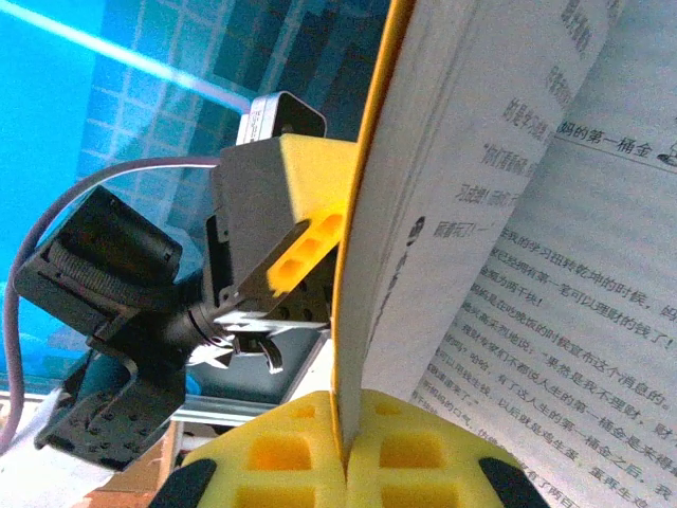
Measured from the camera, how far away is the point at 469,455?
0.062m

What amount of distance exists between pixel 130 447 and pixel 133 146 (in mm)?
350

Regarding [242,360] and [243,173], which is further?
[242,360]

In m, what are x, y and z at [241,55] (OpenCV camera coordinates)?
(-0.108, -0.223, 0.452)

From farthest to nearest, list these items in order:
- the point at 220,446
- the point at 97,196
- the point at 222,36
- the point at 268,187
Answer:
the point at 222,36, the point at 97,196, the point at 268,187, the point at 220,446

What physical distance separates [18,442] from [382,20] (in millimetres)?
501

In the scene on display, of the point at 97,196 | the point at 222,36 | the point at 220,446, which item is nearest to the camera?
the point at 220,446

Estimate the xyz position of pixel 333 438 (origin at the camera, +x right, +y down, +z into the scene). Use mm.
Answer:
(-1, 30, 68)

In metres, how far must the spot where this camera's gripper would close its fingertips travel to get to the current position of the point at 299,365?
0.688

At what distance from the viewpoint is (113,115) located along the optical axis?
1.485 feet

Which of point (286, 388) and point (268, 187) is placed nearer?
point (268, 187)

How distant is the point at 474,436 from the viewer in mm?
69

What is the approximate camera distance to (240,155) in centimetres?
15.5

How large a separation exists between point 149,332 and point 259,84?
1.092ft

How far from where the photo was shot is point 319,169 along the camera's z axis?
0.463ft

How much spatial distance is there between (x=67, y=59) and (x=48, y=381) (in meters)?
0.488

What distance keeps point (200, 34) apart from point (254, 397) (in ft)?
1.997

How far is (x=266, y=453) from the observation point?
2.81 inches

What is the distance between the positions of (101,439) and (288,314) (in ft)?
0.514

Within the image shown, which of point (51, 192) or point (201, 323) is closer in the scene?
point (201, 323)

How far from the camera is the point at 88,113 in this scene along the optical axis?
1.456 ft

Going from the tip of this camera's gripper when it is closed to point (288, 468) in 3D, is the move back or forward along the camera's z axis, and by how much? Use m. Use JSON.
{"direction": "back", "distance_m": 0.021}

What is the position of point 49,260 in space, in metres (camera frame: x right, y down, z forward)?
(-0.146, 0.001, 0.205)

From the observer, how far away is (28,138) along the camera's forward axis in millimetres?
439

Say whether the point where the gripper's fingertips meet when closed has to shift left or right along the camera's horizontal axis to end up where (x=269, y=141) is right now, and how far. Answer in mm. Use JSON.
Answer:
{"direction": "left", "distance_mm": 27}

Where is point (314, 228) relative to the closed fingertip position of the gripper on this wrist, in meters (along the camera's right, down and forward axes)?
(-0.010, -0.045, 0.049)

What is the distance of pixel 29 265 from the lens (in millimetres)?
206
